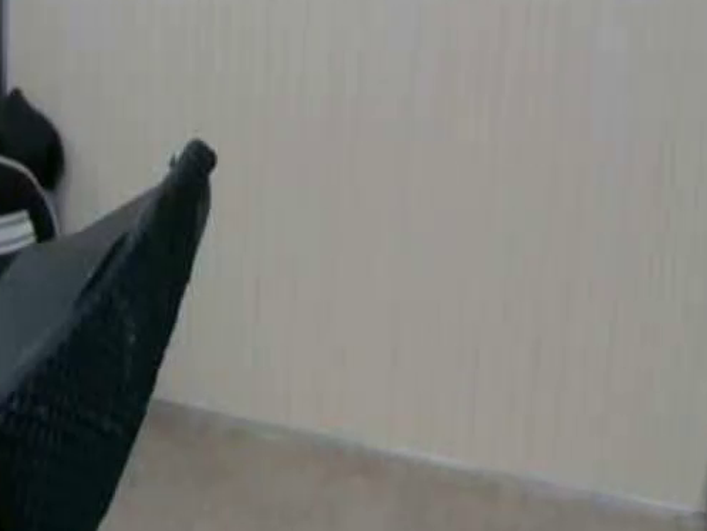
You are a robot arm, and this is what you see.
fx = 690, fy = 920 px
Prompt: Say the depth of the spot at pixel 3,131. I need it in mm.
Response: Close to 1278 millimeters.

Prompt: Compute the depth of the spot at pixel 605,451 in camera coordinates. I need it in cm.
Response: 114.0 centimeters, roughly.

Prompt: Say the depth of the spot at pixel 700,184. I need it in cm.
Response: Maybe 103.1 centimeters.

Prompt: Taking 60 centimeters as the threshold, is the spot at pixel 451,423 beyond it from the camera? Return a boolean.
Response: true

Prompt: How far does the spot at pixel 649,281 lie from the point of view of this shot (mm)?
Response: About 1076 millimeters from the camera.

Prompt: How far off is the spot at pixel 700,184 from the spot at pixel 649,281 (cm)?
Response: They're about 14.2 centimeters apart.

